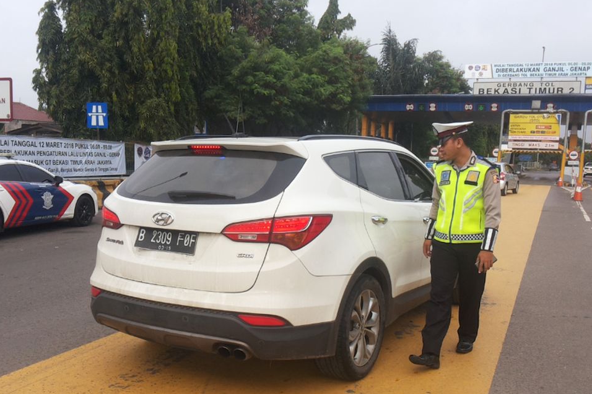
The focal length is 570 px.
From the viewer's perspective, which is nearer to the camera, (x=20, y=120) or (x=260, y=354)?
(x=260, y=354)

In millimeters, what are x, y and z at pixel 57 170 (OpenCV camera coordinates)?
(-6423, -719, 15393)

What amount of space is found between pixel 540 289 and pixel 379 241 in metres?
3.84

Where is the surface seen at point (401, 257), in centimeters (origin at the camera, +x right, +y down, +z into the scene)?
(83, 47, 450)

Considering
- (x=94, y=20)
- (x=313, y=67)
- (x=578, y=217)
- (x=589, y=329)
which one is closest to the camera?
(x=589, y=329)

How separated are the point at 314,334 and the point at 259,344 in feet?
1.18

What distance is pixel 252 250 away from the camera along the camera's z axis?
341 cm

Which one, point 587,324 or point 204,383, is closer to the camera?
point 204,383

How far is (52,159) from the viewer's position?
1514 cm

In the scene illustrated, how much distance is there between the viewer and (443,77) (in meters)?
54.8

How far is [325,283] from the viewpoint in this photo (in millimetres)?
3544

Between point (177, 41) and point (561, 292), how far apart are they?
63.3ft

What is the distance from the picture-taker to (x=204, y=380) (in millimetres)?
3991

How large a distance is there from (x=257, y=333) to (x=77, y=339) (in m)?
2.18

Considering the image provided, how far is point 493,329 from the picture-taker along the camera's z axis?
5323 millimetres

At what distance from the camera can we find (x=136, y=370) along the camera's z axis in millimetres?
4123

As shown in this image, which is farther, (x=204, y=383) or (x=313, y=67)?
(x=313, y=67)

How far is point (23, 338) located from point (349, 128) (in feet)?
109

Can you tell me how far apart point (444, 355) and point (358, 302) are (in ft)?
3.89

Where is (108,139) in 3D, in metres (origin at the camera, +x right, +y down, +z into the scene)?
(-7.52, -2.31, 22.91)

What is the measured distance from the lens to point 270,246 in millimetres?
3401

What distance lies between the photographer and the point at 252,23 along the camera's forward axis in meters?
29.4

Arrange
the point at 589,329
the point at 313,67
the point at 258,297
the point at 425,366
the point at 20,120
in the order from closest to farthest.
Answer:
the point at 258,297 < the point at 425,366 < the point at 589,329 < the point at 313,67 < the point at 20,120
